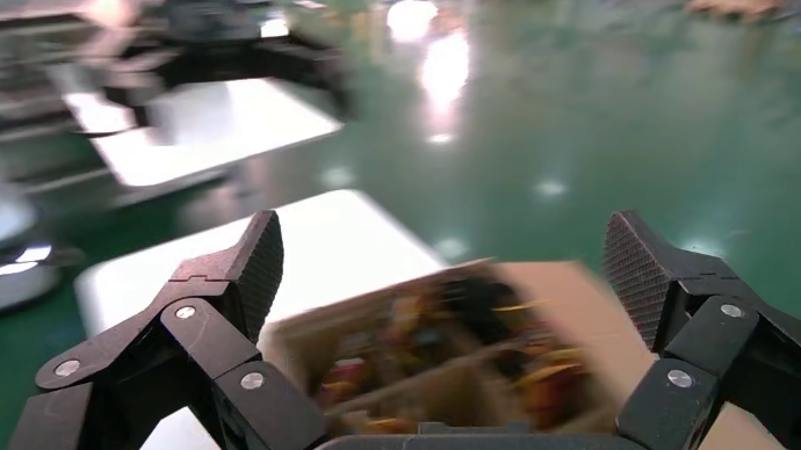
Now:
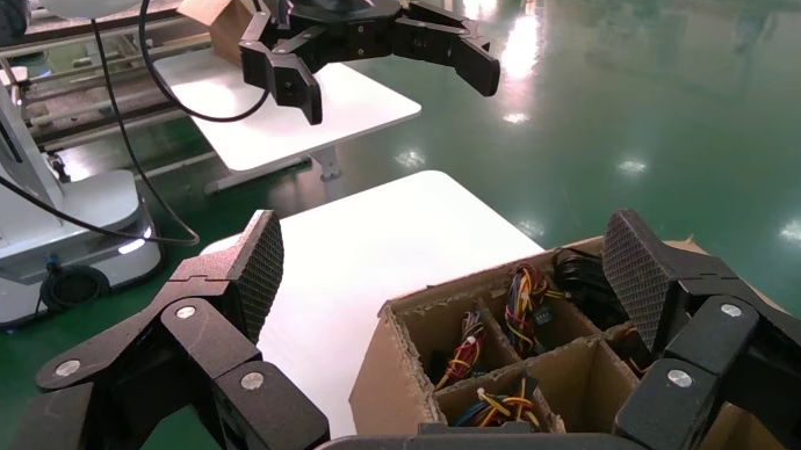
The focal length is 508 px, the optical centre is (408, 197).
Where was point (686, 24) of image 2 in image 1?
[598, 56]
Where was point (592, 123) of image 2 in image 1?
[511, 146]
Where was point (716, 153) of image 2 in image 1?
[622, 177]
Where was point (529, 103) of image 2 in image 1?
[454, 124]
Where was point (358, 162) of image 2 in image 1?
[278, 180]
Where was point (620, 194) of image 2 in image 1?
[535, 213]
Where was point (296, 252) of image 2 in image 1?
hidden
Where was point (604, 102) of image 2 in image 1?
[522, 126]
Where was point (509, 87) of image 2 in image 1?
[434, 108]
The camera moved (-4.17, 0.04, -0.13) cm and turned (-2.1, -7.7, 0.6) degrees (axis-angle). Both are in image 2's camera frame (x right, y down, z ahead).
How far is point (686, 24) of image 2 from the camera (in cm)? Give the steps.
Match in image 1: (598, 56)
Lens distortion: small
Corrected for the turn = (598, 56) rotated by (2.1, 7.7, -0.6) degrees = (682, 24)
Disparity in x = 682 − 686 = -4 px, too small to triangulate
Depth ≈ 345.4 cm
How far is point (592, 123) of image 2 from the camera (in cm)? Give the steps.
Match in image 1: (511, 146)
Lens distortion: small
Corrected for the turn = (511, 146) rotated by (2.1, 7.7, -0.6) degrees = (585, 123)
Disparity in x = 585 − 592 = -7 px, too small to triangulate
Depth ≈ 237.8 cm
